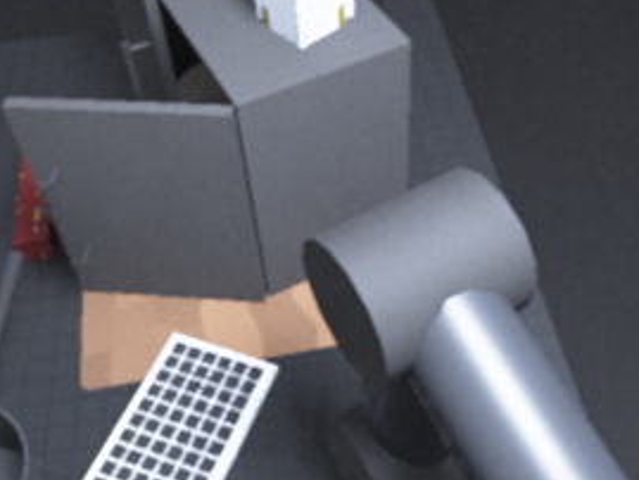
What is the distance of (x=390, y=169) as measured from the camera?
96.7 centimetres

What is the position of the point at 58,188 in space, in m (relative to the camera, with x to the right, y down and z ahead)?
(-0.277, -0.056, 0.904)

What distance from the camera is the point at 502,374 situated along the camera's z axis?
1.651ft

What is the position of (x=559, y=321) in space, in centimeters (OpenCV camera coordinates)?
(52.1, 17.5, 183.5)

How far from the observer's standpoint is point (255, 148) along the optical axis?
84.5 cm

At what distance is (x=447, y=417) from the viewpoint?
20.29 inches

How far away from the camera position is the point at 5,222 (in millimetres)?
1136

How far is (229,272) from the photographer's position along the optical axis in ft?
3.21

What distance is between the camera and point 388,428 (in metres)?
0.66

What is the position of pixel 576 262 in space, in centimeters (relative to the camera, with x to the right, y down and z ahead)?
(59.0, 4.9, 193.6)

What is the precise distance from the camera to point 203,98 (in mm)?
1257

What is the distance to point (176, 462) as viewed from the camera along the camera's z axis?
0.88 m
